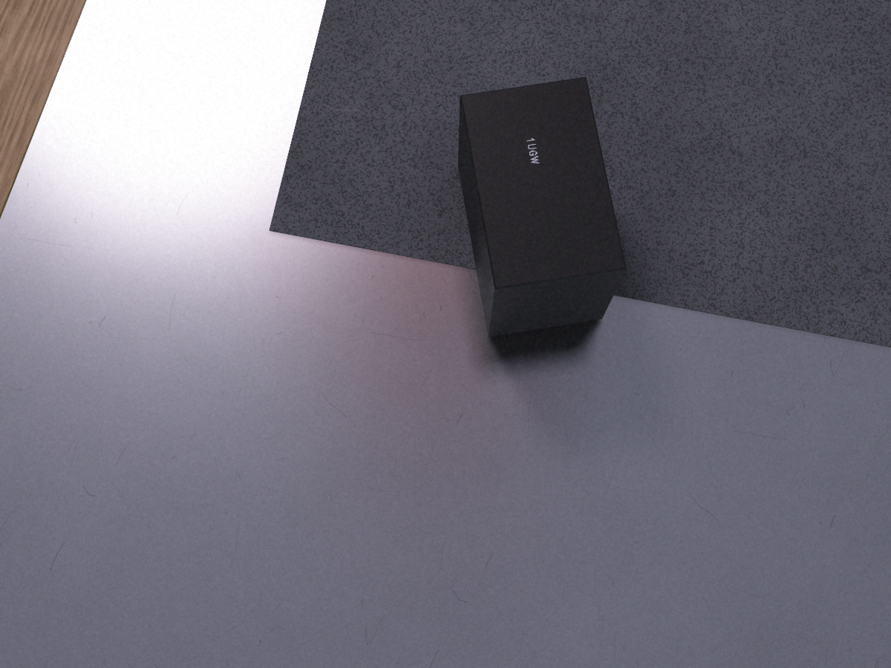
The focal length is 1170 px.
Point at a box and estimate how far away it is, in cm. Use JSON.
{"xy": [538, 206], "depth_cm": 53.6}
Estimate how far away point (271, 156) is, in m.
0.637
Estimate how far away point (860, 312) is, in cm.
61.4
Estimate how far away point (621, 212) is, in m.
0.628
